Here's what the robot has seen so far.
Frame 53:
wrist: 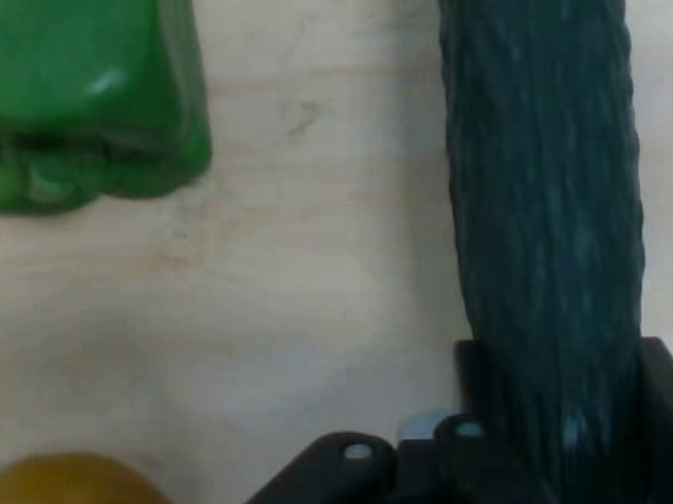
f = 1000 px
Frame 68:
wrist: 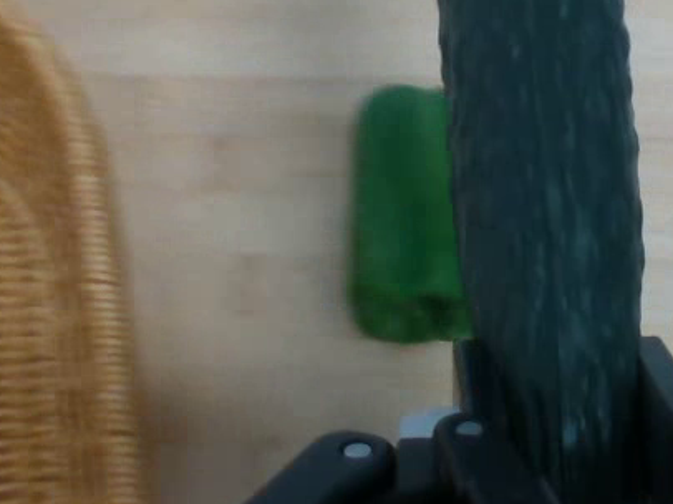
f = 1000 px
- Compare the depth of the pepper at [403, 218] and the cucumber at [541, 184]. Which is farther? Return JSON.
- {"estimate": "pepper"}
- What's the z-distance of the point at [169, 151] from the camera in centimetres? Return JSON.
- {"estimate_cm": 38.6}
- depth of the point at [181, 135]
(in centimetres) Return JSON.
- {"estimate_cm": 38.8}
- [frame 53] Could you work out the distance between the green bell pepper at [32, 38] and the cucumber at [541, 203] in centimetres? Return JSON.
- {"estimate_cm": 9.9}
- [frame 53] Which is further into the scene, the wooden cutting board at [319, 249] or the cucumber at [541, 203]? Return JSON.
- {"estimate": "wooden cutting board"}
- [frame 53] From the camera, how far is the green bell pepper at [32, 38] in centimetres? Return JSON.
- {"estimate_cm": 19.4}
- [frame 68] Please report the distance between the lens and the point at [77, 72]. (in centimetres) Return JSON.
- {"estimate_cm": 40.5}
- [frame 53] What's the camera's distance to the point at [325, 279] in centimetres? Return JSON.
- {"estimate_cm": 23.5}
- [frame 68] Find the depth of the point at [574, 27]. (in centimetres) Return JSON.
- {"estimate_cm": 17.6}
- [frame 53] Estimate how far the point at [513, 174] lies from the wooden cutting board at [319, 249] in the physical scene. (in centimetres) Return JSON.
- {"estimate_cm": 6.9}
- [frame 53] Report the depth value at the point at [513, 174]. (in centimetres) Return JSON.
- {"estimate_cm": 17.9}
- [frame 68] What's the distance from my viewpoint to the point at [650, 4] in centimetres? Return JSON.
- {"estimate_cm": 38.2}
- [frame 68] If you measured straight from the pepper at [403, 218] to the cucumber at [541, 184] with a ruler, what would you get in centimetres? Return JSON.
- {"estimate_cm": 13.1}
